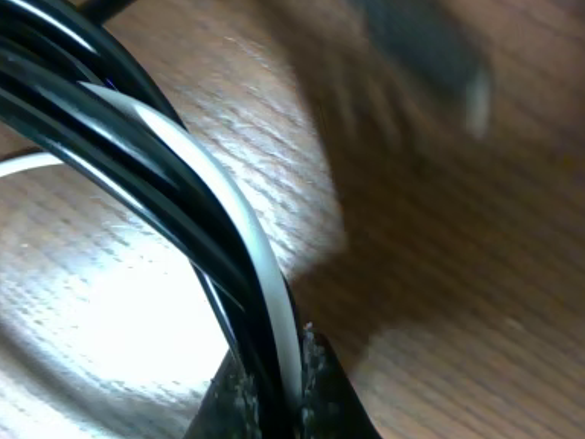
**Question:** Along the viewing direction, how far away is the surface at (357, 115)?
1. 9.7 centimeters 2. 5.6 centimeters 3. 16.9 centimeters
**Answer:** 1. 9.7 centimeters

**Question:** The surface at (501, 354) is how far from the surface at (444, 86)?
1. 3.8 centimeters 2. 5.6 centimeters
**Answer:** 2. 5.6 centimeters

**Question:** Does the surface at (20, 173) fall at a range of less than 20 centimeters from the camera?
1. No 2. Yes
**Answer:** 2. Yes

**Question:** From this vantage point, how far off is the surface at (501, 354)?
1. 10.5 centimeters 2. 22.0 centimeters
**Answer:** 1. 10.5 centimeters

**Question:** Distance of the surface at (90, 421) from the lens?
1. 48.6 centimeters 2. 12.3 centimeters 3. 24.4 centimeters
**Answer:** 2. 12.3 centimeters

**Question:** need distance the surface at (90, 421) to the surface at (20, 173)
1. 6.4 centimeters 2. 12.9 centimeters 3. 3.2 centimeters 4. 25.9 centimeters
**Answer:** 1. 6.4 centimeters

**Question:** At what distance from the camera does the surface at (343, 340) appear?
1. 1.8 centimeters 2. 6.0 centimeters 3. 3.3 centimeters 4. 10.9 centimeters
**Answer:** 4. 10.9 centimeters

